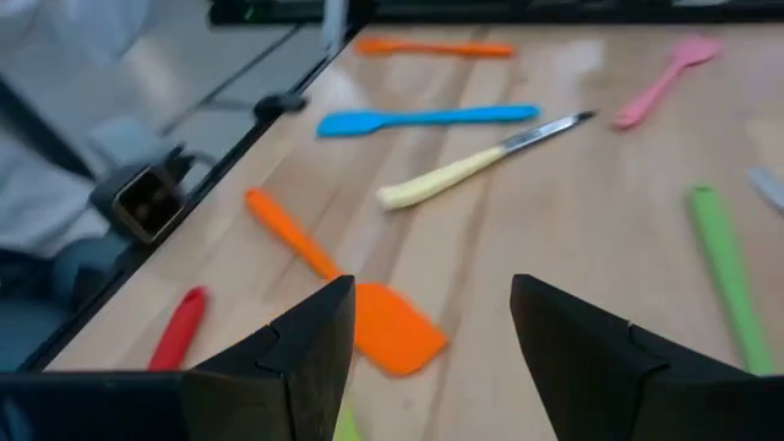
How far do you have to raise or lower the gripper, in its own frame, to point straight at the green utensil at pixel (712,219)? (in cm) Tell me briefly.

Shift 3.0 cm down.

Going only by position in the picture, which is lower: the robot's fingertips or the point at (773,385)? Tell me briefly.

In the picture, the point at (773,385) appears lower than the robot's fingertips.

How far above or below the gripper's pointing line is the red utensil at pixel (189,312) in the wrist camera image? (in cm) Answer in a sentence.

Measured in the wrist cam image, the red utensil at pixel (189,312)'s vertical distance from the end effector's aim line is 8.2 cm down.

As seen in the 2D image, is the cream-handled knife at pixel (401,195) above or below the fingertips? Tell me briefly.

In the 2D image, the cream-handled knife at pixel (401,195) is above the fingertips.

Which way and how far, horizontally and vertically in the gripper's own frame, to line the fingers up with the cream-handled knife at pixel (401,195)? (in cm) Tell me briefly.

It's 0.7 cm left and 2.8 cm down.

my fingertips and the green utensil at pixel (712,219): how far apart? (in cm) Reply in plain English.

Distance from the fingertips to the green utensil at pixel (712,219): 23.3 cm.

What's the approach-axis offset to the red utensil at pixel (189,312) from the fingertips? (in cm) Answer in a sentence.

For the fingertips to be even with the red utensil at pixel (189,312), the arm must advance 11.0 cm.

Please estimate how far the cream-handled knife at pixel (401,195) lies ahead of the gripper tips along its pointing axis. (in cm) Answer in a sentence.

Along the gripper's pointing direction, the cream-handled knife at pixel (401,195) lies ahead of the fingertips by 18.1 cm.

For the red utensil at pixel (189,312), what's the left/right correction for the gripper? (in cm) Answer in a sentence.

Centering the tool tip on the red utensil at pixel (189,312) calls for a sideways translation of 13.8 cm left.

